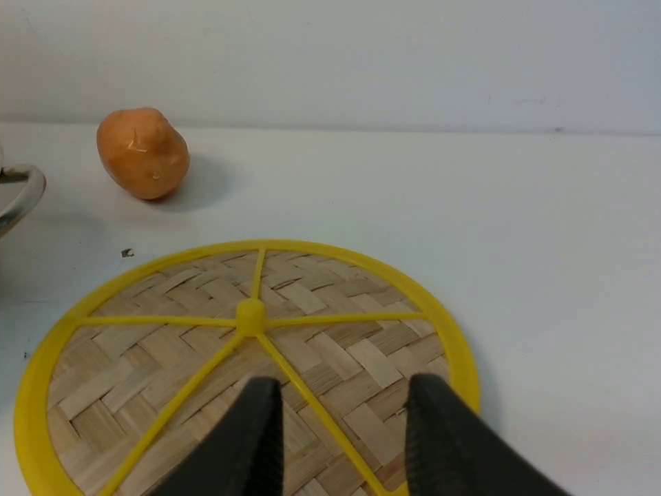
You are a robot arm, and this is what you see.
In this image, the depth of the lid at (182, 344) is roughly 31.2cm.
Of pixel (244, 198) and pixel (209, 364), the shallower in depth is pixel (209, 364).
Comparing pixel (540, 420) and pixel (438, 118), the more distant object is pixel (438, 118).
Looking through the camera, pixel (602, 116) is about 55.9cm away.
The estimated distance from the lid at (182, 344) to pixel (209, 364) is 2.1cm.
